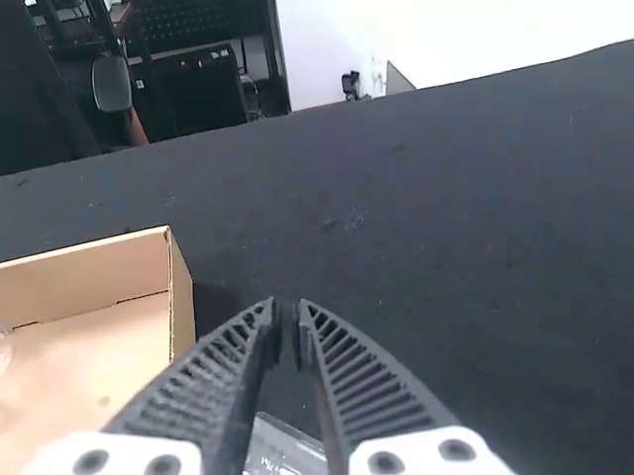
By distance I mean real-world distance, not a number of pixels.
**Please compute the straight-line distance between pixel (159, 192) and pixel (144, 102). Tell me briefly.**
Between pixel (159, 192) and pixel (144, 102), the distance is 109.3cm.

**pixel (110, 452) further from lens than pixel (443, 243)
Write 1 for yes and 0 for no.**
0

**Depth reading at pixel (493, 82)? Tell me briefly.**
Pixel (493, 82) sits 44.1cm from the camera.

**i need the depth for pixel (144, 102)
Tell me briefly.**
The camera sees pixel (144, 102) at a depth of 134.5cm.

